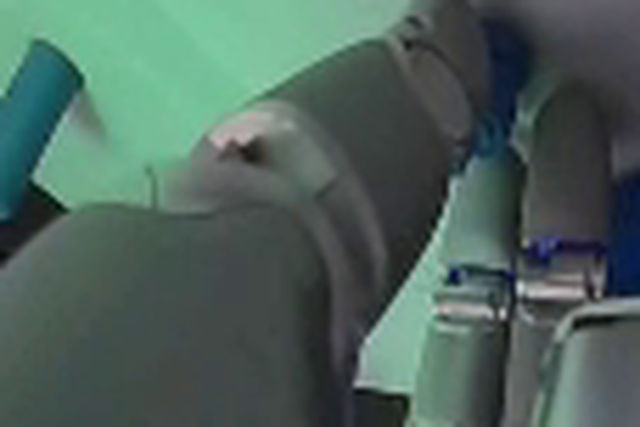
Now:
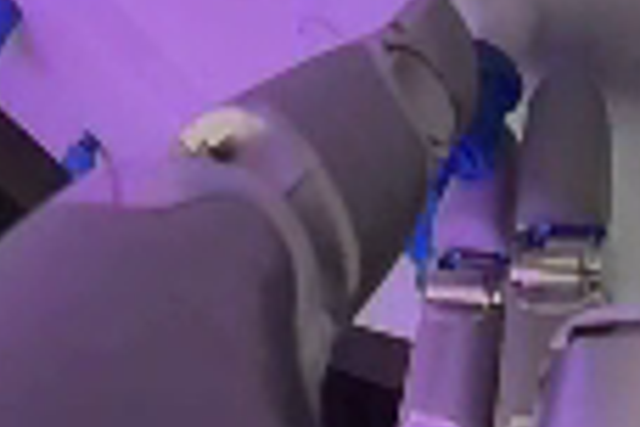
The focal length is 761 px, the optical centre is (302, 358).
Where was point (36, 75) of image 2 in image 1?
[101, 151]
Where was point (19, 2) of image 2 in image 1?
[78, 63]
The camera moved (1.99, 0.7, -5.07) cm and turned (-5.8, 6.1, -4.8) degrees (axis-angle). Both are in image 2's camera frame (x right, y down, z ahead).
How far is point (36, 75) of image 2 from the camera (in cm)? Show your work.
In image 1: (101, 151)
Lens distortion: too large to triangulate
Depth by eye ≈ 28.0 cm
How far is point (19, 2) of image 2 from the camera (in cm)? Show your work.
In image 1: (78, 63)
Lens distortion: too large to triangulate
Depth by eye ≈ 23.2 cm
